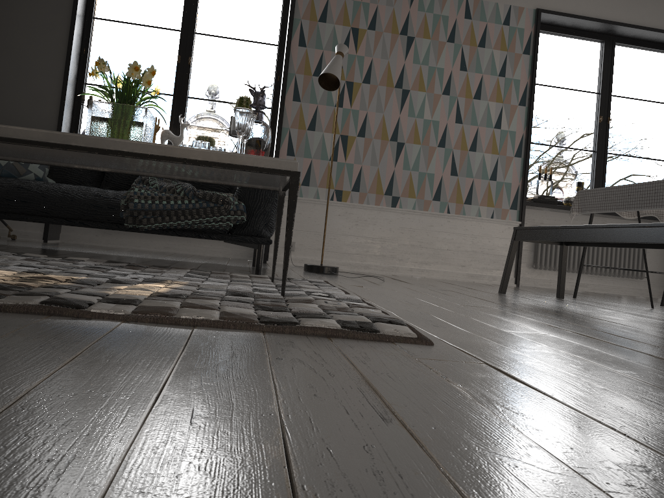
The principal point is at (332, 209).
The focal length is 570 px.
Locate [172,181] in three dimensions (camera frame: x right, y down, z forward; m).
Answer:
(-0.98, -0.17, 3.53)

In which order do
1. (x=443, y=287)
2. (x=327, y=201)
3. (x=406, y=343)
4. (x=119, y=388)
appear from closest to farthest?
(x=119, y=388)
(x=406, y=343)
(x=443, y=287)
(x=327, y=201)

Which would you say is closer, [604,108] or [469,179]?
[469,179]

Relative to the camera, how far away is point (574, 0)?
18.1 feet

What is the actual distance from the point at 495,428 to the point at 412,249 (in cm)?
443

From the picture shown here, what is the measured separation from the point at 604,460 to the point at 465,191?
4.69 metres

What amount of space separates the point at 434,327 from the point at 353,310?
0.25 metres

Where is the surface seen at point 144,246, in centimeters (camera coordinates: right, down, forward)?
(-166, 32, 506)

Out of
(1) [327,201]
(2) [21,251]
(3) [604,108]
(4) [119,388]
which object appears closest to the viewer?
(4) [119,388]

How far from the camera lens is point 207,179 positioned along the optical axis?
2644 mm

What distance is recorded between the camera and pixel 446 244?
205 inches

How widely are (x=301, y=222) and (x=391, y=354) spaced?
150 inches

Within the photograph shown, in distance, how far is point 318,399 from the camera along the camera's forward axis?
2.67 ft

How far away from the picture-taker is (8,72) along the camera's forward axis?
185 inches

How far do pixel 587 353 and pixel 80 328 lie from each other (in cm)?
126

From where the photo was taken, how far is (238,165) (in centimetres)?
202

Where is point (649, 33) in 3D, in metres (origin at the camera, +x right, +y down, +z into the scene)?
(3.12, -1.73, 5.64)

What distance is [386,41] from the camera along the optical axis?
5206mm

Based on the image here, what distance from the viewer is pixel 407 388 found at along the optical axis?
93cm

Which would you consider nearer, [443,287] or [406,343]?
[406,343]

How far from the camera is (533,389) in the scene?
103 cm

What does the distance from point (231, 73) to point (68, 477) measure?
36856 millimetres

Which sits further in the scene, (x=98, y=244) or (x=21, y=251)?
(x=98, y=244)
